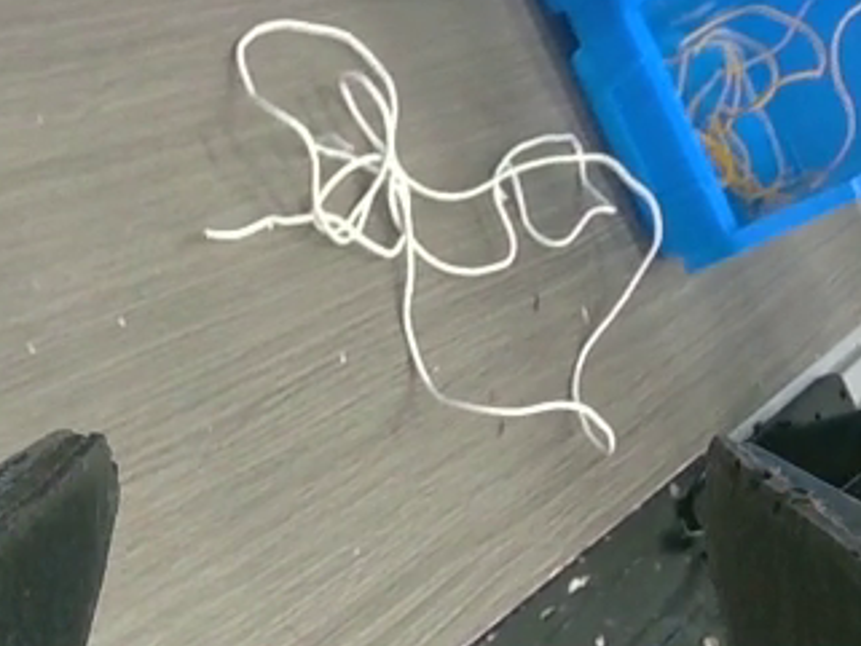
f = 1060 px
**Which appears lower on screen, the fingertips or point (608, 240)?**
In the camera image, the fingertips appear lower than point (608, 240).

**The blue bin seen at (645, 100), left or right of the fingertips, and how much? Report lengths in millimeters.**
I'd say 120 millimeters right.

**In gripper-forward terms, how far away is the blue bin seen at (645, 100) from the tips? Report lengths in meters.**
Around 0.363 meters forward.

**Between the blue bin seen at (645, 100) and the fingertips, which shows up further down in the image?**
The fingertips are further down in the image.

